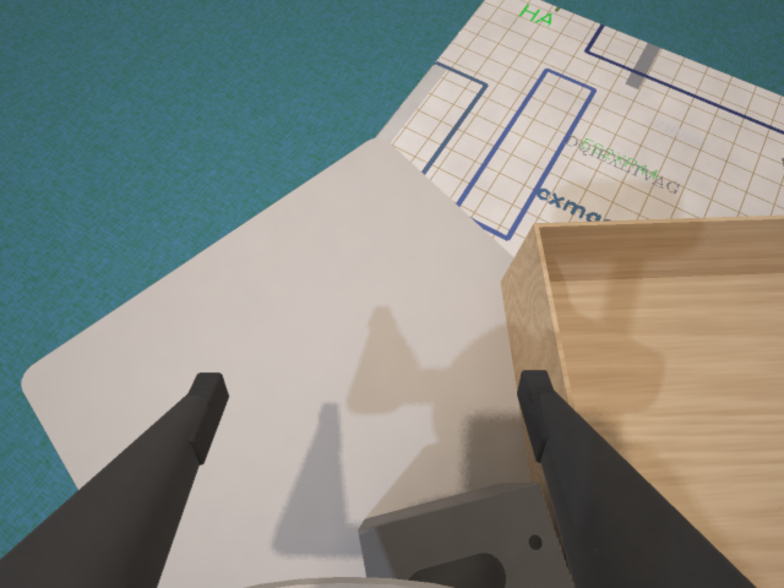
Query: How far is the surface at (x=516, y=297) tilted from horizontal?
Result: Approx. 90°.
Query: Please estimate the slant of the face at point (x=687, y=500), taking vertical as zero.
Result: Approx. 90°.
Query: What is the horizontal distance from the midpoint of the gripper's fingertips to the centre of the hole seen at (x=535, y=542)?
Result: Approx. 7.7 cm.
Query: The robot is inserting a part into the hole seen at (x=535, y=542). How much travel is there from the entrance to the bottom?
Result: Approx. 0.4 cm.
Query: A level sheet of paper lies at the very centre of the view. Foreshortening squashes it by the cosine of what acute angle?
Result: Approx. 23°.
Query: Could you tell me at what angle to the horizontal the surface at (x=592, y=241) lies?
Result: Approx. 90°.
